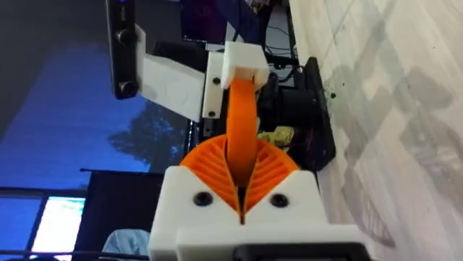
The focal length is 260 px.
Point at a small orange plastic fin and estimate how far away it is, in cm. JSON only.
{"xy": [241, 117], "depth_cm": 18.0}
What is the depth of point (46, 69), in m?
2.568
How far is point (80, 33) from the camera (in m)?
2.779
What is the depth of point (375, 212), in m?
0.289
